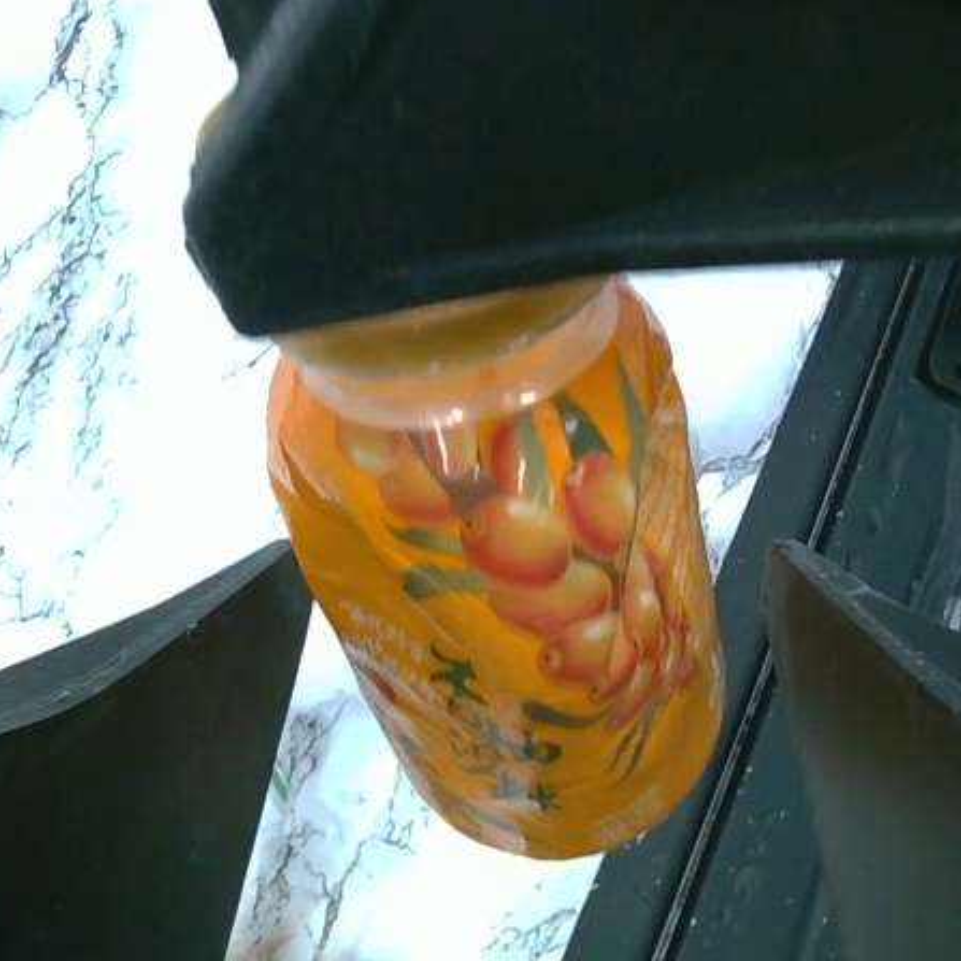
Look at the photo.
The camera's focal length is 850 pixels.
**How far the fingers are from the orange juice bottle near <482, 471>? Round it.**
6 centimetres

